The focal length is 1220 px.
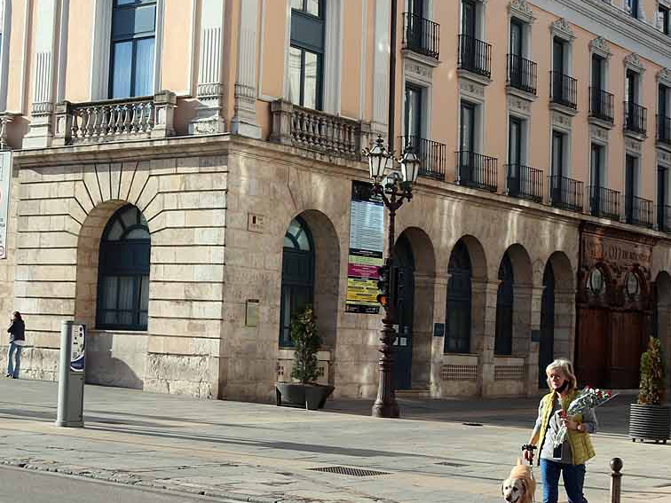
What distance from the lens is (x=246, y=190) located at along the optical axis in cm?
2667

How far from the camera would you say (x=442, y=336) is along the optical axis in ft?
110

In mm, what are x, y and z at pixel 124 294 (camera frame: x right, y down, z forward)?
(-5027, 1019, 28737)

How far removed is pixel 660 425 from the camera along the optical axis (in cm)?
2268

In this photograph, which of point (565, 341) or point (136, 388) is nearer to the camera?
point (136, 388)

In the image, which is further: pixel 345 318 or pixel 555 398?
pixel 345 318

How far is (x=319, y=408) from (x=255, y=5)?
9.14m

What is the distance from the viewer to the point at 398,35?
32.0m

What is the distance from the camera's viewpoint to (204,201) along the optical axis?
26654 mm

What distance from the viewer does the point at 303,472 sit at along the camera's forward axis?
15.2 meters

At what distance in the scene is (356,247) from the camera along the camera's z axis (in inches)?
1175

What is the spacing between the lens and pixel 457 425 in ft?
79.4

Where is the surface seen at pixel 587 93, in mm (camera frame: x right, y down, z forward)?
(8361, -5282, 41528)

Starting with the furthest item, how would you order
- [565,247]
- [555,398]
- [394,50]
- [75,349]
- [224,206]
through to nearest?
1. [565,247]
2. [394,50]
3. [224,206]
4. [75,349]
5. [555,398]

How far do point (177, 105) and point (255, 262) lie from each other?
400cm

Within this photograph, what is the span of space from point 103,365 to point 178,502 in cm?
1646

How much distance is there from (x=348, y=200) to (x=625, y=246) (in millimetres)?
16475

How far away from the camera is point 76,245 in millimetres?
28842

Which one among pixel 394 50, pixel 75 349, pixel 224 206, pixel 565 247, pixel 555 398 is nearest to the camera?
pixel 555 398

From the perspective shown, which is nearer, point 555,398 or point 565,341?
point 555,398

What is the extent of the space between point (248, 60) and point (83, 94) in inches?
187

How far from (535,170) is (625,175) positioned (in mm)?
7576

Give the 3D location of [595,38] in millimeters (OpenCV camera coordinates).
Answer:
(8780, -7247, 42273)
